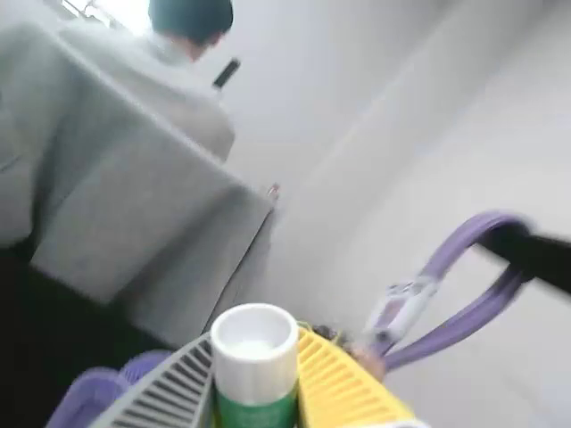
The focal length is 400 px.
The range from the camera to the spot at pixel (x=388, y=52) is 192 centimeters.
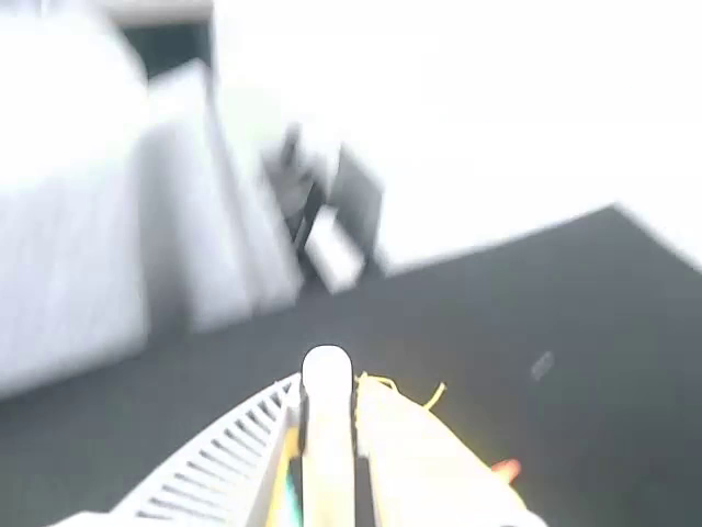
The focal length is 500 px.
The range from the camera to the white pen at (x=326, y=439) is 12 centimeters.
